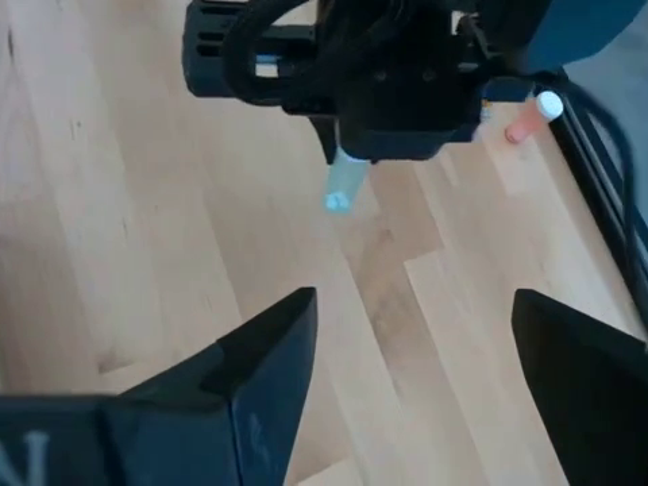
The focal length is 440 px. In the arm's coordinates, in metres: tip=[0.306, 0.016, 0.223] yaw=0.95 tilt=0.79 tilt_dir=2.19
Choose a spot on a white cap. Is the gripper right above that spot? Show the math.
White cap: at (550, 103)
Where the gripper would land: (289, 381)
Offset right in the image ≈ 0.223 m
Offset up in the image ≈ 0.258 m
Image right, in the arm's axes = (cos(yaw), sin(yaw)) = (cos(0.95), sin(0.95)) = (0.582, 0.813)
Image up, in the arm's axes = (-sin(yaw), cos(yaw)) = (-0.813, 0.582)
Move = offset right * image right + offset up * image up = 0.223 * (0.582, 0.813) + 0.258 * (-0.813, 0.582) = (-0.080, 0.331) m
Goal = tip + move = (0.306, 0.016) + (-0.080, 0.331) = (0.226, 0.347) m
Length of the move = sqrt((-0.080)^2 + 0.331^2) = 0.341 m
Lined up (within 0.02 m)? 0.341 >= 0.02, so no
